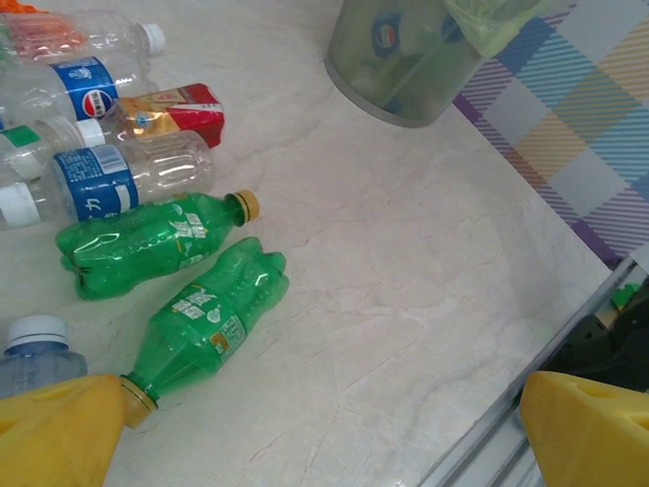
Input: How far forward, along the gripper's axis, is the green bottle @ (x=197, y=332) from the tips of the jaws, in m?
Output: The green bottle @ (x=197, y=332) is 0.144 metres ahead.
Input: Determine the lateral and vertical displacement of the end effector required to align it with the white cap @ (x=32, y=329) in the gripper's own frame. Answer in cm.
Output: You'd move 17.7 centimetres left and 8.2 centimetres down.
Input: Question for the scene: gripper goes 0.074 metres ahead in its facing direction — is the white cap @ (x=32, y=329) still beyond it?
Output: yes
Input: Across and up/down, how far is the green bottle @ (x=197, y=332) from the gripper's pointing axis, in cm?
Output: Go 8.1 centimetres left and 9.5 centimetres down.
